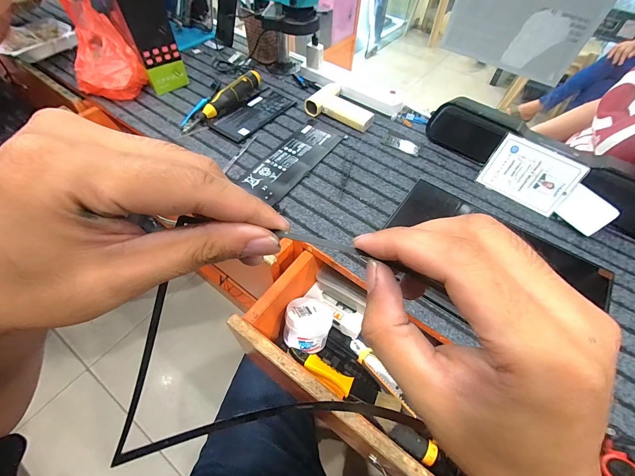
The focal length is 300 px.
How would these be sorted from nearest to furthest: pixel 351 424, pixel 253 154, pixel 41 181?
1. pixel 41 181
2. pixel 351 424
3. pixel 253 154

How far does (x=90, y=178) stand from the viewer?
0.091 metres

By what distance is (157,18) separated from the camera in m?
0.582

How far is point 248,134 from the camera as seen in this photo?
1.970 ft

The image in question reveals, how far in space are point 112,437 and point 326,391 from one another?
39.35 inches

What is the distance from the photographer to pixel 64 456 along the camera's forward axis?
0.901 metres

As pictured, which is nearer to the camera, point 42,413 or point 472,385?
point 472,385

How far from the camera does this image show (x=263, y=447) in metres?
0.465

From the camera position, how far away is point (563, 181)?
1.623ft

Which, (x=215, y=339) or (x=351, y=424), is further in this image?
(x=215, y=339)

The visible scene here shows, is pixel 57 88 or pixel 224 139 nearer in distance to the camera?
pixel 224 139

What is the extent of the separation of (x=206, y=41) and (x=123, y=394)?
117.6 cm

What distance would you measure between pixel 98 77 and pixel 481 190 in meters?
0.775

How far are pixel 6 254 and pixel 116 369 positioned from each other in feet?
4.080

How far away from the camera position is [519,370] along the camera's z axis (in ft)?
0.306

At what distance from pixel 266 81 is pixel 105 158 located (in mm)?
720

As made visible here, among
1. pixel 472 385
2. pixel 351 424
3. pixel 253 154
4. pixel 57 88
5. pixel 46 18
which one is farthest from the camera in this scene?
pixel 46 18

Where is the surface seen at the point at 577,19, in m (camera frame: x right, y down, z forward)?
(0.390, -0.328, 0.447)

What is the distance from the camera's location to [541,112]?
5.689ft

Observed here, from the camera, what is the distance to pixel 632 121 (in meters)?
0.602

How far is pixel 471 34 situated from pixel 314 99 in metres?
0.309

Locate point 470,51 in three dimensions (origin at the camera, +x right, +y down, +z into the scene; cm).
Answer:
(28.7, -34.9, 55.8)

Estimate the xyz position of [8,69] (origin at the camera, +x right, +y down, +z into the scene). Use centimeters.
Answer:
(-84.6, -46.3, 81.7)
